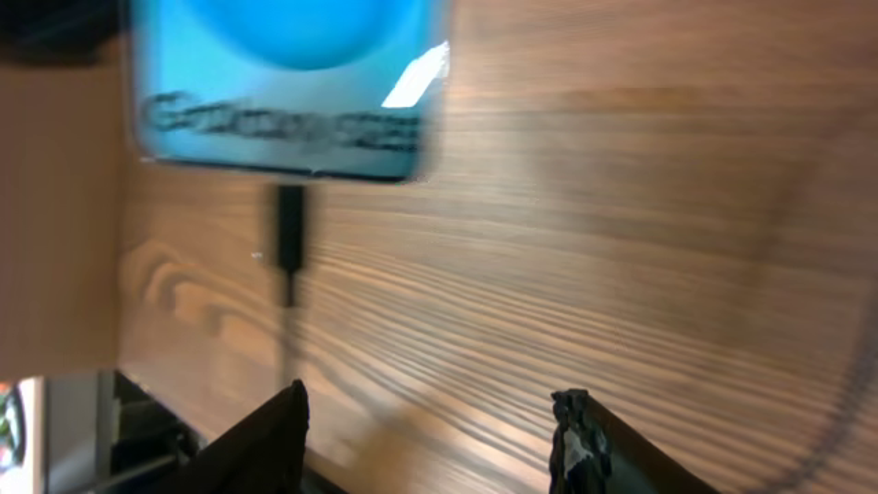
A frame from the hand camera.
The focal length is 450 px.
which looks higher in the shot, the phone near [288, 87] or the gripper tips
The phone near [288, 87].
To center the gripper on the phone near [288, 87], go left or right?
left
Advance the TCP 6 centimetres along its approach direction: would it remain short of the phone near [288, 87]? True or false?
False.
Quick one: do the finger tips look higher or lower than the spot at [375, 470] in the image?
Higher.
